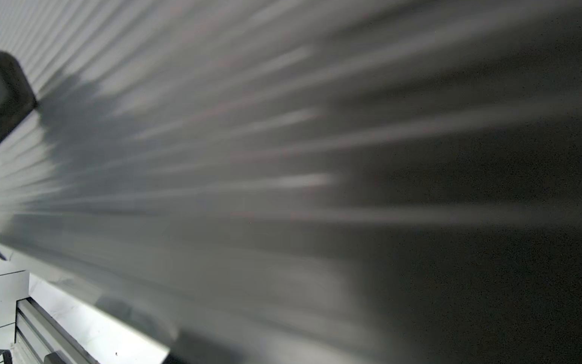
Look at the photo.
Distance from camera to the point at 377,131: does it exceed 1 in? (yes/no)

Yes

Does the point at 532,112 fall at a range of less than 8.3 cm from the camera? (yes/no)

Yes

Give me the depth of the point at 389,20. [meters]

About 0.047 m

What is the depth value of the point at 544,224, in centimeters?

About 4.0 cm

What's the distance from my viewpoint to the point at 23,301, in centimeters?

About 40.6 cm

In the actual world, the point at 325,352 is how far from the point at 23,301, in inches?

About 24.1 in

